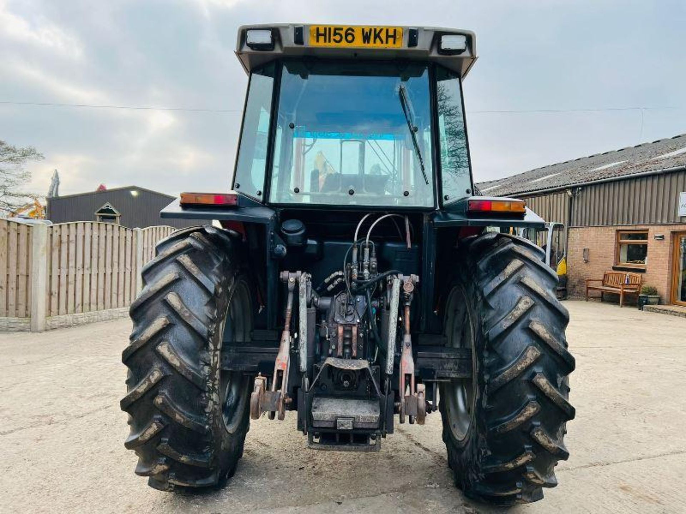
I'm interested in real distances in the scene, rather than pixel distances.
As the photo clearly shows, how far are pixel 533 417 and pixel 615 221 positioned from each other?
54.8 feet

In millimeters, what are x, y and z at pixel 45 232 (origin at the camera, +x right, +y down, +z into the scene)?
(-4770, -392, 8297)

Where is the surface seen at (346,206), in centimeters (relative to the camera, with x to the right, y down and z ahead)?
(2, -30, 306)

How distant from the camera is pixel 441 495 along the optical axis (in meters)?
3.00

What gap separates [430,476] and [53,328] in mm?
7601

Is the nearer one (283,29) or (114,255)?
(283,29)

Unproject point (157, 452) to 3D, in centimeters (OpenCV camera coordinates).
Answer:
(-90, 95, 251)

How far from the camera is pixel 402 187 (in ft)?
10.3

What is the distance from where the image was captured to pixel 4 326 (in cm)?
830

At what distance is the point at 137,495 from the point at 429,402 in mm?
1743

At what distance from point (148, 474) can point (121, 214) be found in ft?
107

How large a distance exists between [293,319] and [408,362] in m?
0.78

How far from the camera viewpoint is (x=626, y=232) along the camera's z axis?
54.6 ft

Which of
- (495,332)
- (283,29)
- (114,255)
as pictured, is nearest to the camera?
(495,332)

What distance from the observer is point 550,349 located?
245 centimetres

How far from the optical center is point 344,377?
271cm

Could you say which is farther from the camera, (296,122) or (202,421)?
(296,122)

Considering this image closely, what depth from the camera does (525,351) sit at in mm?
2424

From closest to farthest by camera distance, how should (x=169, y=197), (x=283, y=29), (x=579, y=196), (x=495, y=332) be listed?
1. (x=495, y=332)
2. (x=283, y=29)
3. (x=579, y=196)
4. (x=169, y=197)

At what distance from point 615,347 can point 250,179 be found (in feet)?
24.3

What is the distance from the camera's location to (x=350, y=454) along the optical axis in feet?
11.7

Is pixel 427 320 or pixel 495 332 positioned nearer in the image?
pixel 495 332

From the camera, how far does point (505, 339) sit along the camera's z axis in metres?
2.46
